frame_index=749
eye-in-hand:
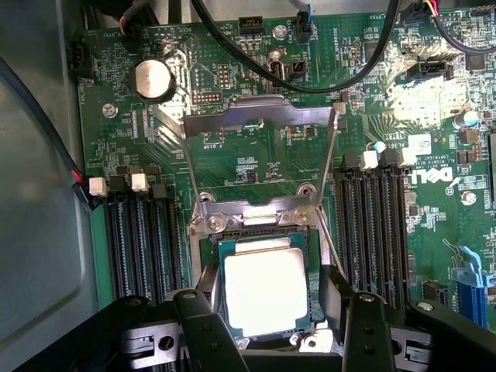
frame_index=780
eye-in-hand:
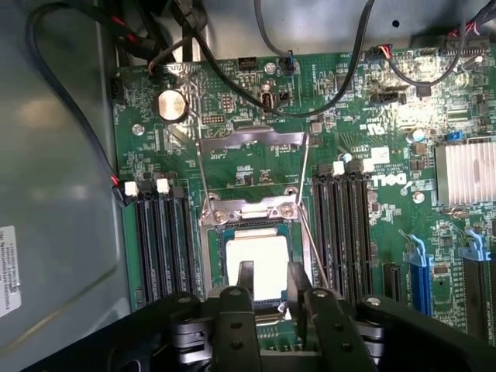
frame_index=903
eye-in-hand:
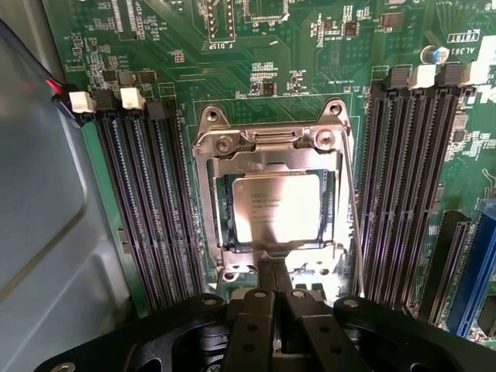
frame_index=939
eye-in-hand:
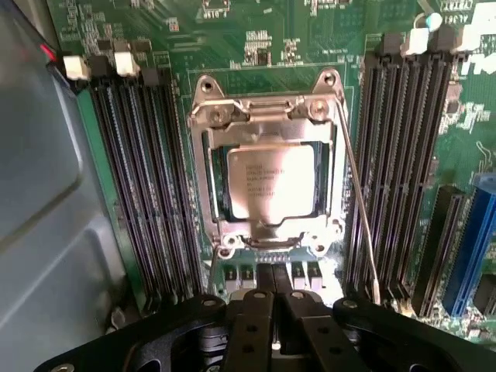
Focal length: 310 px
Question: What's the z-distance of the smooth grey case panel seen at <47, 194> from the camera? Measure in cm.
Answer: 12.6

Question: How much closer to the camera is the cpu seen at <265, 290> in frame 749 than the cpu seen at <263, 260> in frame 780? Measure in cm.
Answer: 4.8

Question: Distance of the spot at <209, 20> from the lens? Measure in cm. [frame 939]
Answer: 13.0

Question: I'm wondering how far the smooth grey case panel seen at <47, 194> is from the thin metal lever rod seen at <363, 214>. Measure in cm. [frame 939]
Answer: 15.4

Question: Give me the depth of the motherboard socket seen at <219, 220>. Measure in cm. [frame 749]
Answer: 16.3

